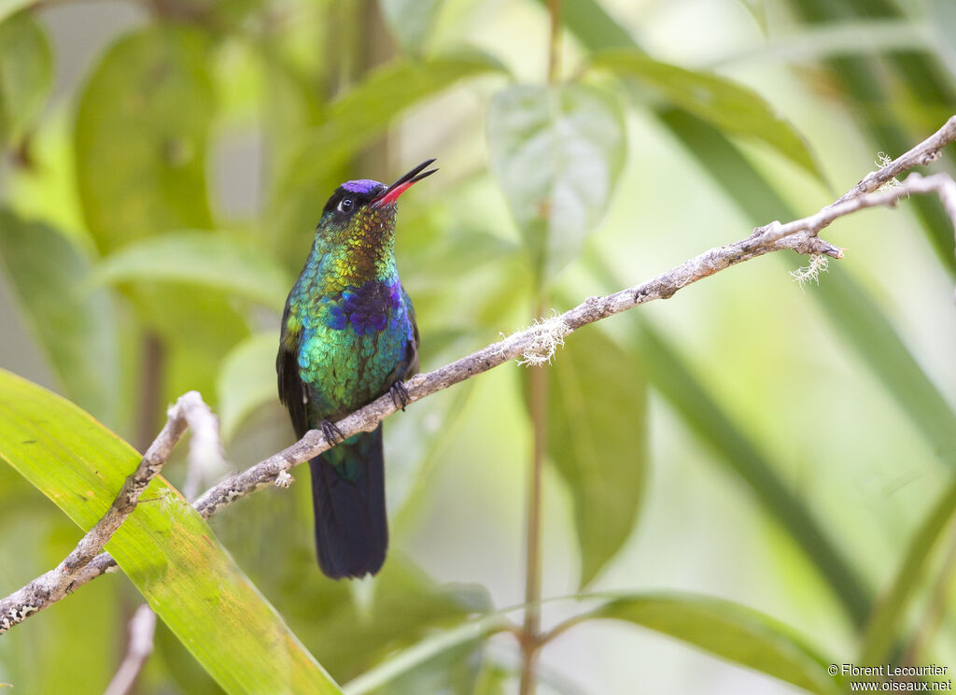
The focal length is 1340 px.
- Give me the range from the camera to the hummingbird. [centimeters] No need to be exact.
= 35
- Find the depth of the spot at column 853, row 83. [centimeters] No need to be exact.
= 48
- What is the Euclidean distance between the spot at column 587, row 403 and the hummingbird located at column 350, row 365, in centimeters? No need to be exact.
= 8
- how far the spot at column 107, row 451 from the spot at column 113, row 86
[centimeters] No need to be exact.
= 25
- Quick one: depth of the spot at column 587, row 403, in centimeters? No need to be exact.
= 40
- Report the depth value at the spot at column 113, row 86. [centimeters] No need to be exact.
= 46
